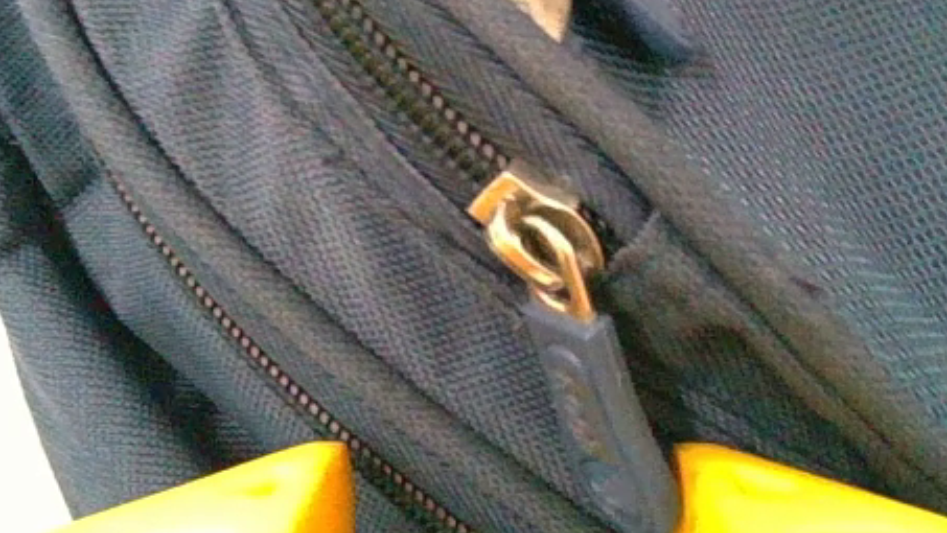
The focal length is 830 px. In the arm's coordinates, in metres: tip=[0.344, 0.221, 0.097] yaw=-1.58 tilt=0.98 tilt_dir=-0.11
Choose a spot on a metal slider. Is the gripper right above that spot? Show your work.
Metal slider: pixel (538, 235)
Spot straight below the gripper: (511, 488)
Gap right in the picture ≈ 0.000 m
Gap up in the picture ≈ 0.021 m
Picture right, in the arm's axes = (cos(yaw), sin(yaw)) = (cos(-1.58), sin(-1.58)) = (-0.009, -1.000)
Picture up, in the arm's axes = (-sin(yaw), cos(yaw)) = (1.000, -0.009)
Move = gap right · picture right + gap up · picture up = 0.000 · (-0.009, -1.000) + 0.021 · (1.000, -0.009) = (0.021, 0.000) m
Goal = tip + move = (0.344, 0.221) + (0.021, 0.000) = (0.365, 0.221) m
Distance to move = √(0.021² + 0.000²) = 0.021 m
Lined up (within 0.02 m)? 0.021 ≥ 0.02, so no
